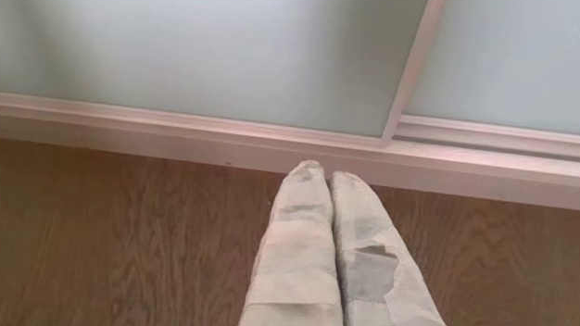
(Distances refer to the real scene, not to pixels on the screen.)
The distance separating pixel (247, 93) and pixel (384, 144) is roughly 18cm.
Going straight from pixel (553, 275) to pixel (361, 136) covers 31cm.
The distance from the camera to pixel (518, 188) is 79cm.
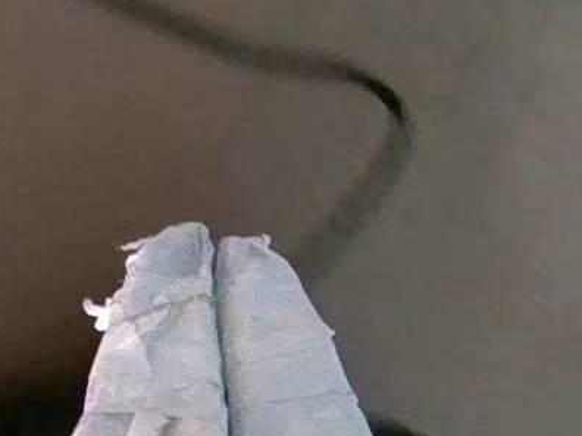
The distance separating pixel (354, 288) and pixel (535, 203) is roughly 20cm.
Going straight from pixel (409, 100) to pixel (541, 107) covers 14cm.
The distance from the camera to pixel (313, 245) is 79cm.
